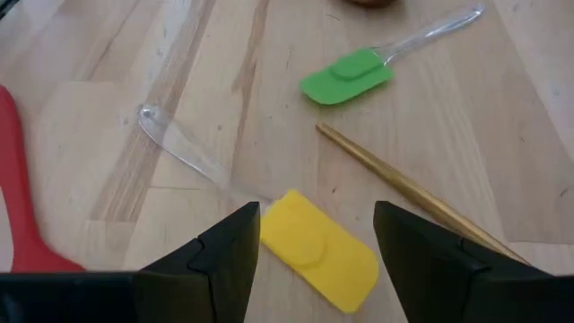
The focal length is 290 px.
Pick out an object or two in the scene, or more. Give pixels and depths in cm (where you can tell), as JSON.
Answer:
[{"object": "gold spoon", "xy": [404, 194], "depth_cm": 15.2}, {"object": "yellow spatula", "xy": [319, 249], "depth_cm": 13.5}, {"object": "clear handle", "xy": [179, 143]}]

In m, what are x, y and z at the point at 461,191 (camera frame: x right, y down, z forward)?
(0.092, 0.015, 0.153)

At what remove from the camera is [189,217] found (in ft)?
0.493

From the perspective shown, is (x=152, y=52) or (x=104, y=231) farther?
(x=152, y=52)

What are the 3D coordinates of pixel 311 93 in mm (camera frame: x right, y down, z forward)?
(15, -44, 185)

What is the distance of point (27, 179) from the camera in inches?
6.46

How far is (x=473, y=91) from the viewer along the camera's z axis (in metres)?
0.188

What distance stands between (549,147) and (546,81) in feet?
0.186

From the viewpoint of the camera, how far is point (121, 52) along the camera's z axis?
220mm

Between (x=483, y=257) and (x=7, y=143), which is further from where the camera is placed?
(x=7, y=143)

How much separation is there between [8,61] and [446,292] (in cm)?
30.9

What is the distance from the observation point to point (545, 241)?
0.138 m

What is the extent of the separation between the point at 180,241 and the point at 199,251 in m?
0.086

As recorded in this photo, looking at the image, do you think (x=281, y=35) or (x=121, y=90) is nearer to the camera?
(x=121, y=90)

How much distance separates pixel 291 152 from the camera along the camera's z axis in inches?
6.66

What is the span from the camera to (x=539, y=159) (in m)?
0.161

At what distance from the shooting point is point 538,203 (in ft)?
0.486

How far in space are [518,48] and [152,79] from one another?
26.3cm
